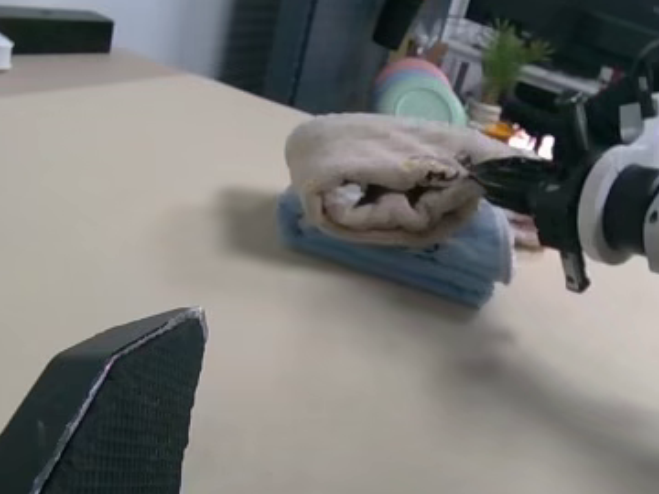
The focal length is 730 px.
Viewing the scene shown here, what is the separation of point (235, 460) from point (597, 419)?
20.2 cm

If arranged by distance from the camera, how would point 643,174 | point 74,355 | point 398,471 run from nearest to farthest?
1. point 74,355
2. point 398,471
3. point 643,174

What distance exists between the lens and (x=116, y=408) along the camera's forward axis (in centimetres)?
7.6

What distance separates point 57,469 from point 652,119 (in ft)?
1.259

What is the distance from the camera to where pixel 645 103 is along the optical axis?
1.253 ft

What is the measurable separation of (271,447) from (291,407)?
0.032m

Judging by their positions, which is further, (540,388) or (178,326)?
(540,388)

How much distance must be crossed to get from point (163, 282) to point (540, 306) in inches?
10.14

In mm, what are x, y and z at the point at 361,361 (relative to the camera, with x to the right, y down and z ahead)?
(16, 58, 363)

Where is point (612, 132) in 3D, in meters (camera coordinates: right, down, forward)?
(0.160, -0.065, 0.396)

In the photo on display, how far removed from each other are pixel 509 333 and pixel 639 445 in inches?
4.25

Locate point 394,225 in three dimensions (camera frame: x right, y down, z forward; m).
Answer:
(0.040, -0.013, 0.445)

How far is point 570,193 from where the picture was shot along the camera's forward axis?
1.224 ft

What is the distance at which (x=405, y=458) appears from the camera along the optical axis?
0.980ft

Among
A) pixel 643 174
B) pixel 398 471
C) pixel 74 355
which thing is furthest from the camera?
pixel 643 174

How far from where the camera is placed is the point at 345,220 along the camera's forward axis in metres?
0.441

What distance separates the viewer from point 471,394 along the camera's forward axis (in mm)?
361

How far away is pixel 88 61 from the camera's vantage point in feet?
2.681

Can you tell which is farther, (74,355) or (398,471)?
(398,471)

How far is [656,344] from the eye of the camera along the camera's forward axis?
0.484m

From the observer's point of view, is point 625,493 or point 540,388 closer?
point 625,493

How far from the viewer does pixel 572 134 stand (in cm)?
38.7
